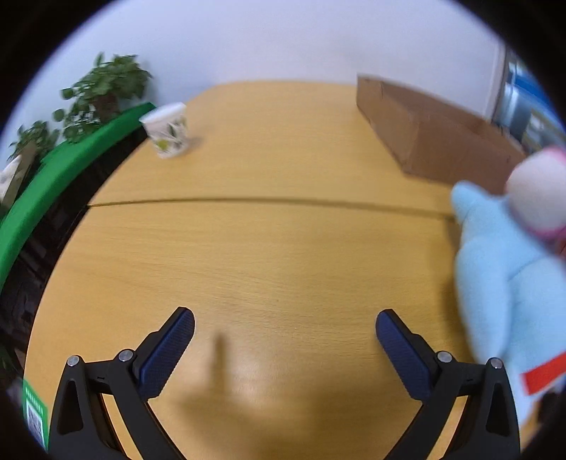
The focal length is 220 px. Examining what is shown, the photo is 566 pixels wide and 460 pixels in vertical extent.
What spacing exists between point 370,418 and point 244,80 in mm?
969

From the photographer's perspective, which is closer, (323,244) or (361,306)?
(361,306)

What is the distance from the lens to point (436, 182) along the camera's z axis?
0.23 metres

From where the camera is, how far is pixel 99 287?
14.7 cm

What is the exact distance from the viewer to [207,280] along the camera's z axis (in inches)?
6.04

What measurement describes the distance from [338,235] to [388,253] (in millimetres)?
46

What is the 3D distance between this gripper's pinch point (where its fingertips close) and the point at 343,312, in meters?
0.04

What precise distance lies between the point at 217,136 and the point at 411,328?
1.169 ft

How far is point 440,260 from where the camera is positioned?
0.16 meters

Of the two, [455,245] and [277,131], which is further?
[277,131]

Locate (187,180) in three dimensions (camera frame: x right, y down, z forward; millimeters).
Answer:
(-114, -75, 232)

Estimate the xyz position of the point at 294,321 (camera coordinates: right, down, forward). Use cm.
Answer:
(0.7, 5.0, 13.4)

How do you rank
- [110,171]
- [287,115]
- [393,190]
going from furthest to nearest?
[110,171] > [287,115] > [393,190]

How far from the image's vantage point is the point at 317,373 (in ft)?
0.37

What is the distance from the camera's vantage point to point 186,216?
0.640ft

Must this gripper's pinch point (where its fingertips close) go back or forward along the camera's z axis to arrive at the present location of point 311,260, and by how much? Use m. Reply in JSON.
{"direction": "forward", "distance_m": 0.032}

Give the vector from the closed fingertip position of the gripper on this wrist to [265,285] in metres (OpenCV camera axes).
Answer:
(-0.013, -0.005, 0.019)

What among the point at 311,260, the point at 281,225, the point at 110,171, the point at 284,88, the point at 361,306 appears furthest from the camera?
the point at 110,171

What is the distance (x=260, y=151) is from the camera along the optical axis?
268 mm

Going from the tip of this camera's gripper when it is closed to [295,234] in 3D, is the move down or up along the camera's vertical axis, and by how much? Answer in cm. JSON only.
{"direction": "up", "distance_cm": 4.2}

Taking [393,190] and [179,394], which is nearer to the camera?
[179,394]

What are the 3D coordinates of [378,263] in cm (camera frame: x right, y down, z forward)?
(7.4, 1.6, 15.9)

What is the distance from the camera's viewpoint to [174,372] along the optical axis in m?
0.11

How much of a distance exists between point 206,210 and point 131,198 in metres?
0.12

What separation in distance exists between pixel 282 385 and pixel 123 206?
257mm

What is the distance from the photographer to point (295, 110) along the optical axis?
38.9cm

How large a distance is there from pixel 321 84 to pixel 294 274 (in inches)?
30.61
